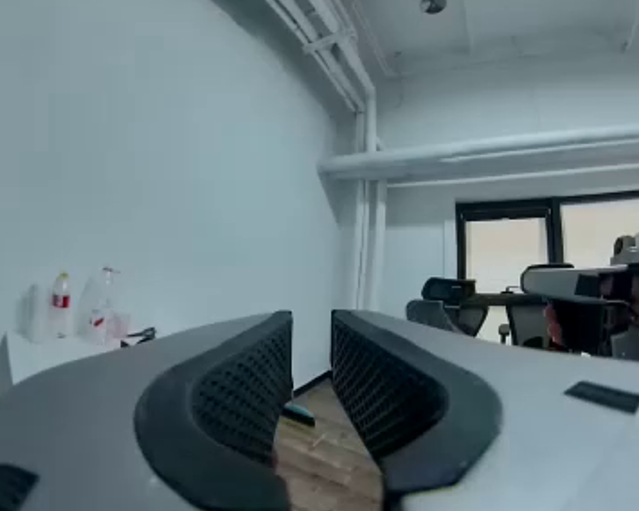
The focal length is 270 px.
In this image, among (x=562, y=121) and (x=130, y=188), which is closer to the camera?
(x=130, y=188)

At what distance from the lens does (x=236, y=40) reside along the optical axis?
4.617 feet

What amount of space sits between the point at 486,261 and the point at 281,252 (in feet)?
6.312

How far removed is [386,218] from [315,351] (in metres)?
1.418

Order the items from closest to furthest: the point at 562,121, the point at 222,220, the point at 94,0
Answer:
the point at 94,0, the point at 222,220, the point at 562,121

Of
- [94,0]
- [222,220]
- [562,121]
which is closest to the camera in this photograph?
[94,0]

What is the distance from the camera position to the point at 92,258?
0.932 meters

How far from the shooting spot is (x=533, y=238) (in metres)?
2.264

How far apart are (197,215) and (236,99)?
31.65 inches

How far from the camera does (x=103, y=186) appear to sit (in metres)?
0.927

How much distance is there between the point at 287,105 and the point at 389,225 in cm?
146.3

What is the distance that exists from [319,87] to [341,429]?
118.41 inches

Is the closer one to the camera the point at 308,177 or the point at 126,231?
the point at 126,231

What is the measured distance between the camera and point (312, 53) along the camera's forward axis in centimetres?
175.6

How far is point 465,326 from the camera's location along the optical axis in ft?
5.789

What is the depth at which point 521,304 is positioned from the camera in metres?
1.582

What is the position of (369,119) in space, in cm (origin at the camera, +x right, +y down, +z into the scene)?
(47.6, -121.9, 224.1)

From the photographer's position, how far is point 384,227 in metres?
2.470

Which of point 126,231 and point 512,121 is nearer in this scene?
point 126,231

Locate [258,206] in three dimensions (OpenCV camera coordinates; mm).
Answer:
(-415, -325, 1793)

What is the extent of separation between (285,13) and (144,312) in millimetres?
2029

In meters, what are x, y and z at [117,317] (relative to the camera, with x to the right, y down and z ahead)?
(-0.833, 0.304, 1.019)

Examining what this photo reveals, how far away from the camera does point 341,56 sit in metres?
1.925
